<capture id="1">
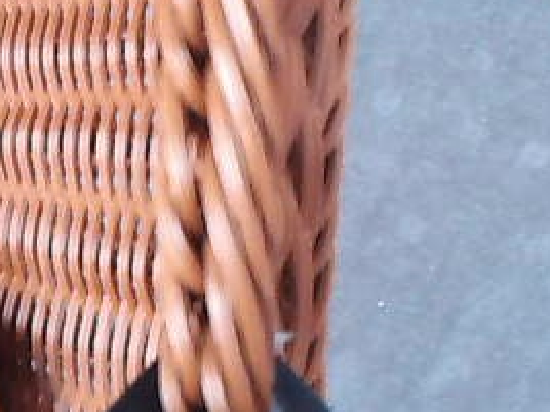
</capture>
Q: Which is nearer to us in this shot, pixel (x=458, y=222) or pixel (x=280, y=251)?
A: Pixel (x=280, y=251)
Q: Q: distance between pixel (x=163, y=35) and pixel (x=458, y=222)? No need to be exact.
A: 26 centimetres
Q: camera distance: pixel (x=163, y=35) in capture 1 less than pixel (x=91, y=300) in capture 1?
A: Yes
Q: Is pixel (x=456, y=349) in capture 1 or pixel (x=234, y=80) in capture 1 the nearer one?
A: Pixel (x=234, y=80) in capture 1
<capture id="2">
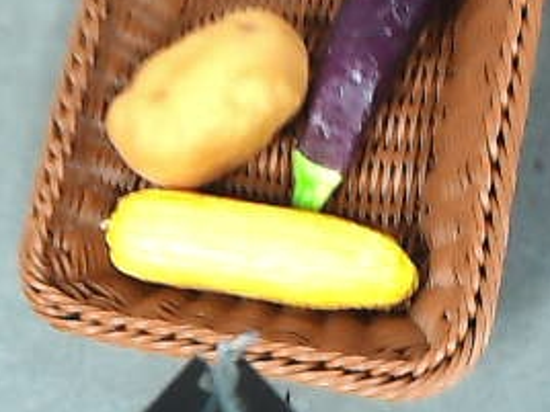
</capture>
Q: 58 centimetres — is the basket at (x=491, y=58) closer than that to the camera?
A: Yes
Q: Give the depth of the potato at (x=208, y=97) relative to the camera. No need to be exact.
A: 38 centimetres
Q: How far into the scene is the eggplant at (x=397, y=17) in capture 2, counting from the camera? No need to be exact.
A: 40 centimetres
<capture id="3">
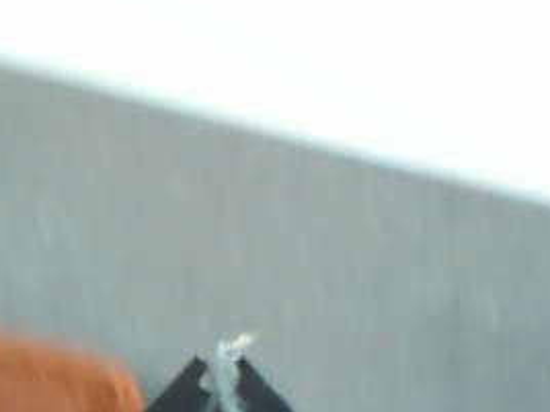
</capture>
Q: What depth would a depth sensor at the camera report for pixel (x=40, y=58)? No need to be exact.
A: 81 centimetres
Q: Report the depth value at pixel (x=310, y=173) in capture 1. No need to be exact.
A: 14 centimetres
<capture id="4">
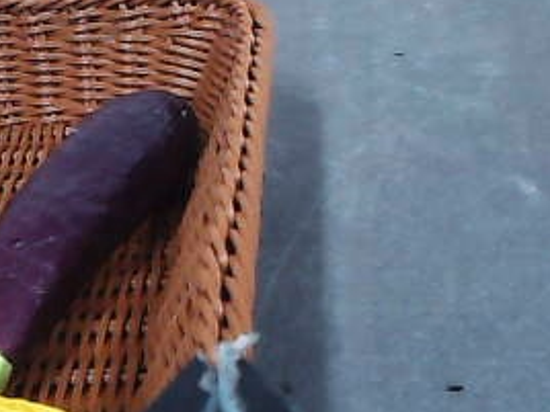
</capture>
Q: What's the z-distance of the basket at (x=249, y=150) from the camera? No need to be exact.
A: 29 centimetres
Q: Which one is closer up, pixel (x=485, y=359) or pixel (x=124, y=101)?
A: Pixel (x=485, y=359)
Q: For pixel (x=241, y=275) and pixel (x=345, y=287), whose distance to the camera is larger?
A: Pixel (x=345, y=287)
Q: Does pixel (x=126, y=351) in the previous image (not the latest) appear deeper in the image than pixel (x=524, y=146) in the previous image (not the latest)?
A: No
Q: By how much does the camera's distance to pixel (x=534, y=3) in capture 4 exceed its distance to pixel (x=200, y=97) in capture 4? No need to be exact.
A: 14 centimetres
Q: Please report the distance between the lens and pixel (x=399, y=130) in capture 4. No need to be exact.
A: 42 centimetres
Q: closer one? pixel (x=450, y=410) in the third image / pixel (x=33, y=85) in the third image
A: Pixel (x=450, y=410) in the third image
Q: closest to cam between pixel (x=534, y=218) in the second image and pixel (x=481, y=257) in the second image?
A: Pixel (x=481, y=257) in the second image
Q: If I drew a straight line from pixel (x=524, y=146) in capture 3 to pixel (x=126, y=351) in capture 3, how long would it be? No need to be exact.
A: 40 centimetres
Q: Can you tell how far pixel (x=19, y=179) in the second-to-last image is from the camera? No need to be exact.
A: 71 centimetres
